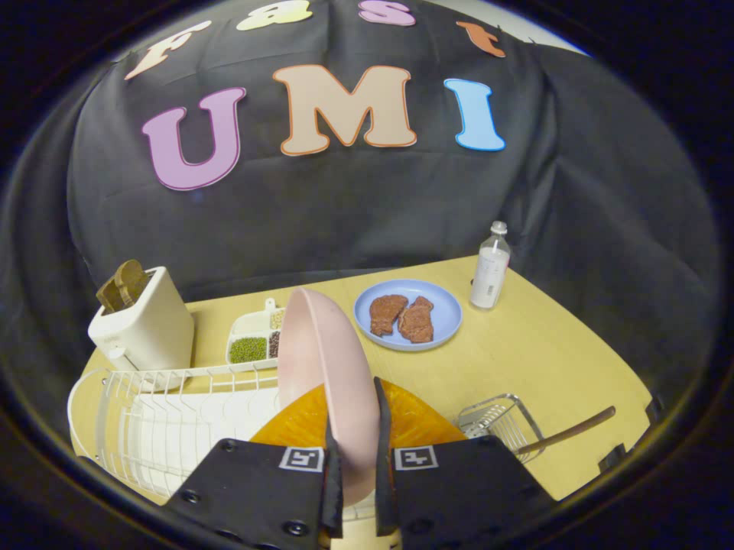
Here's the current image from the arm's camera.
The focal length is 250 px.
Q1. The divided tray — depth? Report lengths in centimeters. Tell me briefly.
A1. 38.7 cm from the camera.

Q2. Locate a bottle with one point.
A2. (489,266)

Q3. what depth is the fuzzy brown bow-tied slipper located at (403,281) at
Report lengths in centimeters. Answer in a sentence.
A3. The camera can't see the fuzzy brown bow-tied slipper from here.

Q4. Locate a wooden table and estimate the distance from the camera (centimeters).
A4. (537,358), 33.3 cm

Q5. At which pixel can you see the blue plate, and how far away, in centimeters?
A5. (445,312), 44.3 cm

Q6. Find the distance between pixel (426,438) and the camera. Report lengths in centimeters. Answer in a sentence.
A6. I'd say 7.3 cm.

